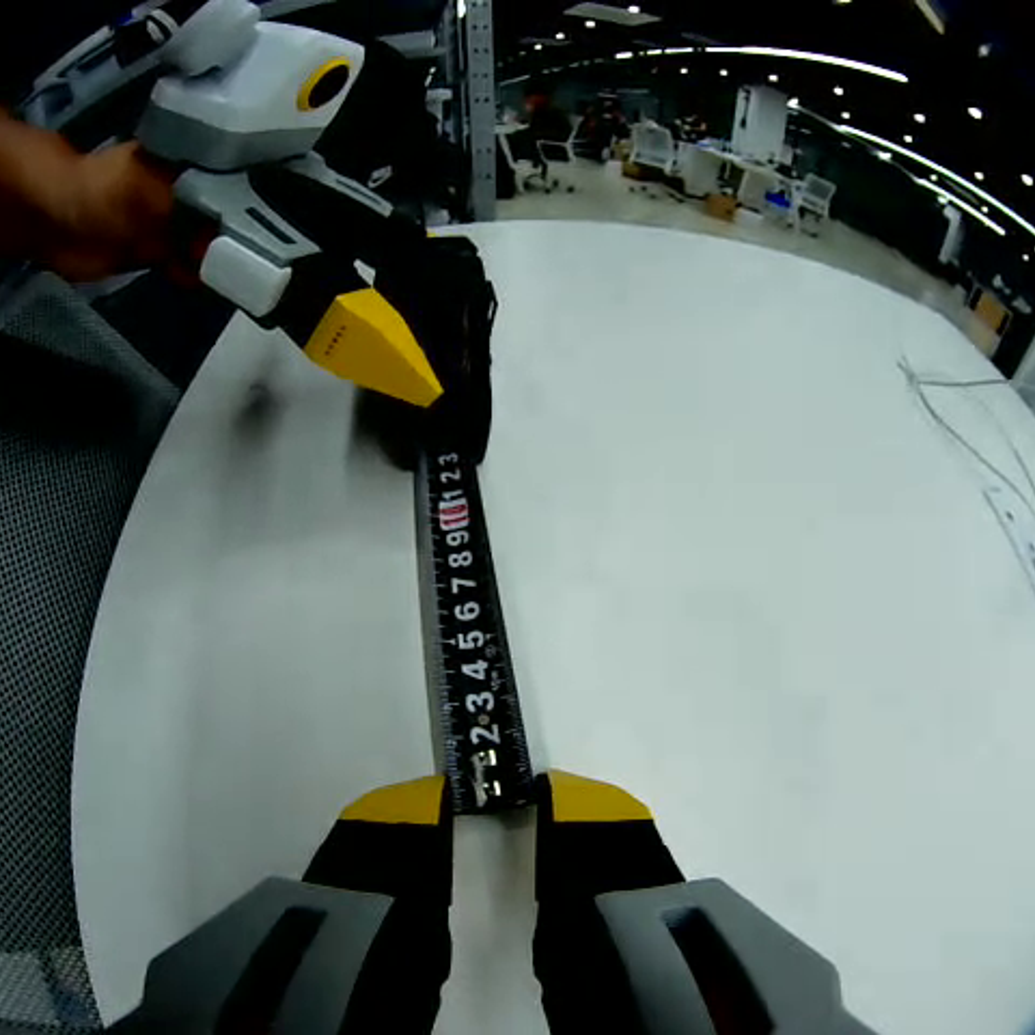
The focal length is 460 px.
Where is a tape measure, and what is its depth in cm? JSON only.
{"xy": [471, 669], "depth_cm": 12.2}
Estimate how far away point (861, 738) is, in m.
0.121
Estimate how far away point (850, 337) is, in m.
0.304
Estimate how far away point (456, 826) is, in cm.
11.6
